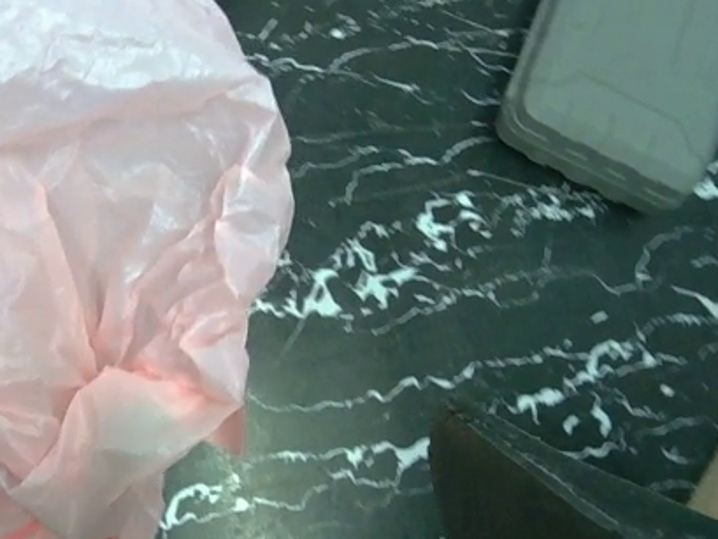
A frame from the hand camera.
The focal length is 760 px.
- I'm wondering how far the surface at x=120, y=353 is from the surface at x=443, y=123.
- 40.1 centimetres
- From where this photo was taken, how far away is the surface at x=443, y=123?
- 49.8 centimetres
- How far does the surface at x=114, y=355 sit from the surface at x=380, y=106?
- 38.8 centimetres
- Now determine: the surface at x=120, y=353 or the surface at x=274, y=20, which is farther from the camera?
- the surface at x=274, y=20
